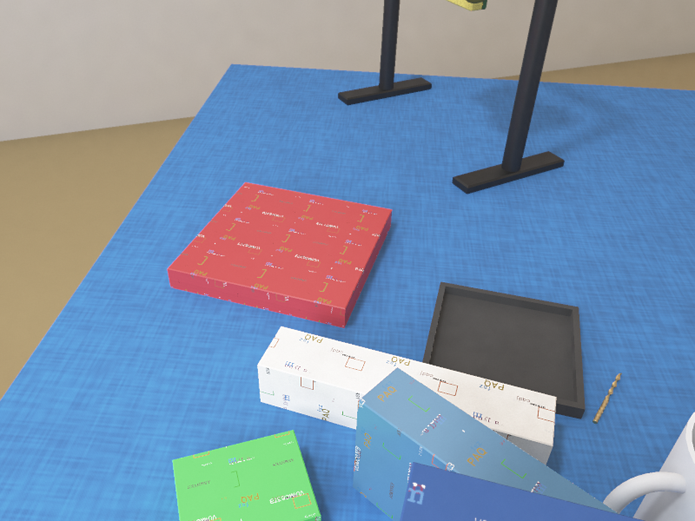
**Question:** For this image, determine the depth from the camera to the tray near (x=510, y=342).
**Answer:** About 21.0 inches.

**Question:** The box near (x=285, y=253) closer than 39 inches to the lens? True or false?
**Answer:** True.

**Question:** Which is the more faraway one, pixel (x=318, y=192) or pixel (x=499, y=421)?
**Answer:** I think pixel (x=318, y=192).

